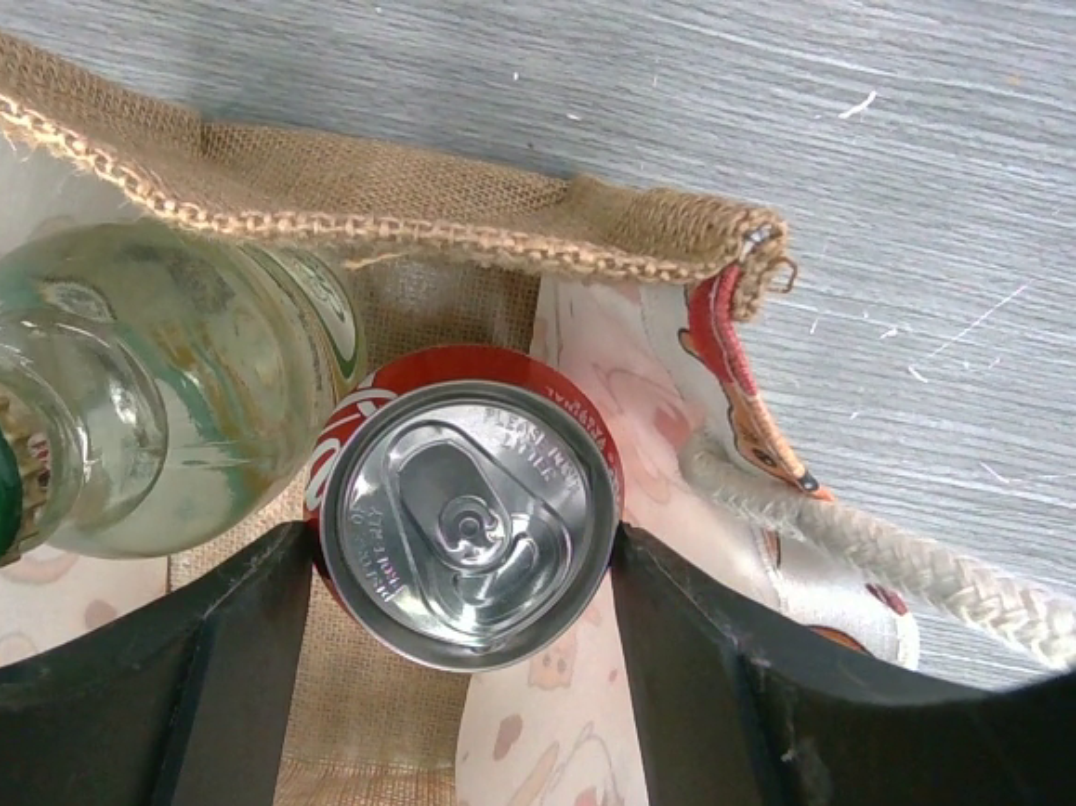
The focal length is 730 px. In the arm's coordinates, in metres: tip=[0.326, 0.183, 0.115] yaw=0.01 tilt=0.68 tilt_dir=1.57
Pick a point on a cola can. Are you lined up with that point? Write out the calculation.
Cola can: pixel (463, 496)
Where the gripper would land if lowered vertically: (460, 541)
Error right in the image ≈ 0.000 m
Error up in the image ≈ 0.014 m
Image right, in the arm's axes = (cos(yaw), sin(yaw)) = (cos(0.01), sin(0.01)) = (1.000, 0.010)
Image up, in the arm's axes = (-sin(yaw), cos(yaw)) = (-0.010, 1.000)
Move = error right * image right + error up * image up = 0.000 * (1.000, 0.010) + 0.014 * (-0.010, 1.000) = (0.000, 0.014) m
New position = tip + move = (0.326, 0.183) + (0.000, 0.014) = (0.326, 0.197) m
Length of the move = sqrt(0.000^2 + 0.014^2) = 0.014 m
Lined up (within 0.02 m)? 0.014 < 0.02, so yes
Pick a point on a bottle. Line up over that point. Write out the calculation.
Bottle: pixel (136, 379)
Where the gripper would land if lowered vertically: (460, 541)
Error right in the image ≈ -0.048 m
Error up in the image ≈ 0.036 m
Image right, in the arm's axes = (cos(yaw), sin(yaw)) = (cos(0.01), sin(0.01)) = (1.000, 0.010)
Image up, in the arm's axes = (-sin(yaw), cos(yaw)) = (-0.010, 1.000)
Move = error right * image right + error up * image up = -0.048 * (1.000, 0.010) + 0.036 * (-0.010, 1.000) = (-0.048, 0.036) m
New position = tip + move = (0.326, 0.183) + (-0.048, 0.036) = (0.278, 0.219) m
Length of the move = sqrt((-0.048)^2 + 0.036^2) = 0.060 m
Lined up before the move (within 0.02 m)? 0.060 >= 0.02, so no
